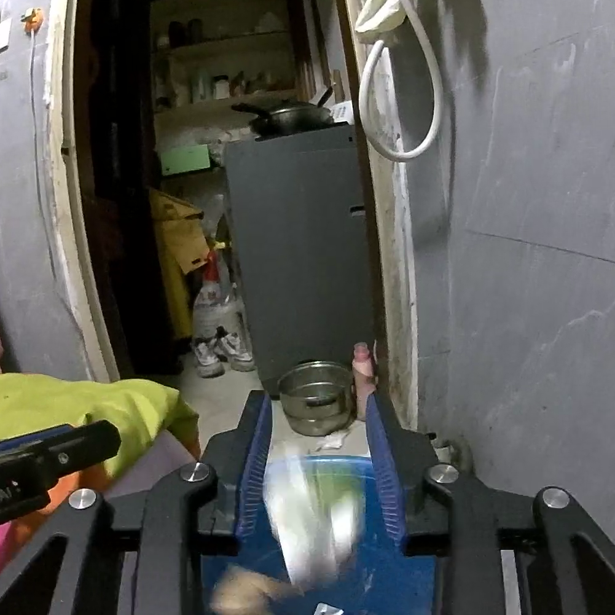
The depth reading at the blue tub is 0.342 metres.
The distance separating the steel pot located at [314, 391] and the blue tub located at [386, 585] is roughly 0.753 metres.
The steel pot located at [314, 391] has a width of 0.207 metres.
